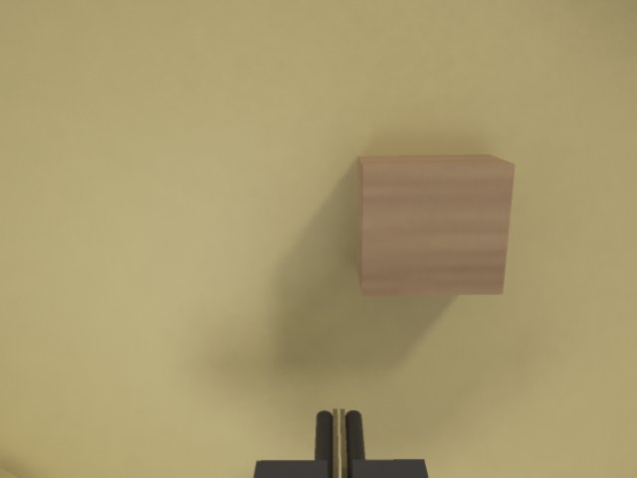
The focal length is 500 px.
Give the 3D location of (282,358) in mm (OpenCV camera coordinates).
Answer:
(-10, 32, 136)

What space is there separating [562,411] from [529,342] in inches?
0.97

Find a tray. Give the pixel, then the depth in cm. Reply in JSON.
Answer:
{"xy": [249, 235], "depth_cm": 12.6}

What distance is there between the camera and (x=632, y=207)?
124 millimetres

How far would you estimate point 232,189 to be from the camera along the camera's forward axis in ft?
0.403

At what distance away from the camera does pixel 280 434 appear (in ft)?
0.469

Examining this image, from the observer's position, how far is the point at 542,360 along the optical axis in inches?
5.35

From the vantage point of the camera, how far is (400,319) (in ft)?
0.435

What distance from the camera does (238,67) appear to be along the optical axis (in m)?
0.115

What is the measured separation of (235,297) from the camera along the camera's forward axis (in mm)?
131

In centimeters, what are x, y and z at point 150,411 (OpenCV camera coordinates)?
(-4.7, 4.8, 14.1)

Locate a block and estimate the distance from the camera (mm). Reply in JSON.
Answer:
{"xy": [433, 224], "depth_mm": 108}

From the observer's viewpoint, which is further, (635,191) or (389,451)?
(389,451)

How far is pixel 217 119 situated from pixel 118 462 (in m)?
0.103

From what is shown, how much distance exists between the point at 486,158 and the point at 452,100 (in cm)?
1.6

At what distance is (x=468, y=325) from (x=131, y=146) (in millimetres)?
96

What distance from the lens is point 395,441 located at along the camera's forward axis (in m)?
0.143
